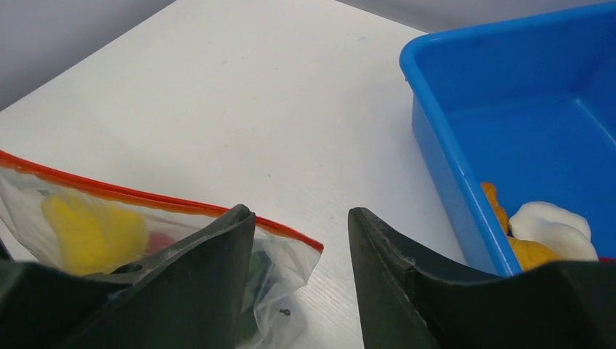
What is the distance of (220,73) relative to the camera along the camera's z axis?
1.845 feet

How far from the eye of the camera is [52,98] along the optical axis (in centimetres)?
57.5

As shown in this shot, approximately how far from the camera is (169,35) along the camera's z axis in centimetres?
64.1

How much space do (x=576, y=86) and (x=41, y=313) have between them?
0.59 m

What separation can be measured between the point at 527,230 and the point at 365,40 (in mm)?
403

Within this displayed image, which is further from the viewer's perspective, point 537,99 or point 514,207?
point 537,99

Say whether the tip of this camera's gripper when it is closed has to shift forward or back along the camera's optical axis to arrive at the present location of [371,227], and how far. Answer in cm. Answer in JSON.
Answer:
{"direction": "back", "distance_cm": 3.7}

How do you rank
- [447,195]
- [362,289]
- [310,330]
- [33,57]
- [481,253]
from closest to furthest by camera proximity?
[362,289] → [481,253] → [310,330] → [447,195] → [33,57]

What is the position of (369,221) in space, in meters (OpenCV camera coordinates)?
(0.024, 0.018, 0.118)

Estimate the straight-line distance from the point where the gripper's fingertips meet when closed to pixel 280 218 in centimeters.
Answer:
25.7

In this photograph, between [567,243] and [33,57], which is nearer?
[567,243]

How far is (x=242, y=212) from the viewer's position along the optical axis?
5.27 inches

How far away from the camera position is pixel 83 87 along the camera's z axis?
22.94 inches

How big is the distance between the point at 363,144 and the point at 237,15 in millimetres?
420

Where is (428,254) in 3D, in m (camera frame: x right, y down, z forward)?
(0.035, 0.023, 0.088)

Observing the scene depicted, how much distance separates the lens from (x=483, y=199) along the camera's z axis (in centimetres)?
25.6

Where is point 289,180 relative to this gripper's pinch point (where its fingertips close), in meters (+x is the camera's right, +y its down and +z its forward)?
(-0.019, -0.008, 0.280)

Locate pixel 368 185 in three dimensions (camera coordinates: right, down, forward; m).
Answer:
(0.083, 0.017, 0.412)

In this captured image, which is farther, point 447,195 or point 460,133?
point 460,133

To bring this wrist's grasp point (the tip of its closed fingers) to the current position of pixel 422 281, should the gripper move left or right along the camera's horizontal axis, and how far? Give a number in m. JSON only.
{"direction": "right", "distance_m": 0.026}

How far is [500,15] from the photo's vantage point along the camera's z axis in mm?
507

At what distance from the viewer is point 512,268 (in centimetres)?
22.5

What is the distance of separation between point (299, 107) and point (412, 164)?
19.3 cm

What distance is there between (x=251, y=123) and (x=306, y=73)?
0.14 m

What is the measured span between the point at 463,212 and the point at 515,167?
152mm

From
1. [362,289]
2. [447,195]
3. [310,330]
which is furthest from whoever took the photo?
[447,195]

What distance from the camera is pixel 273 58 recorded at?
56.8cm
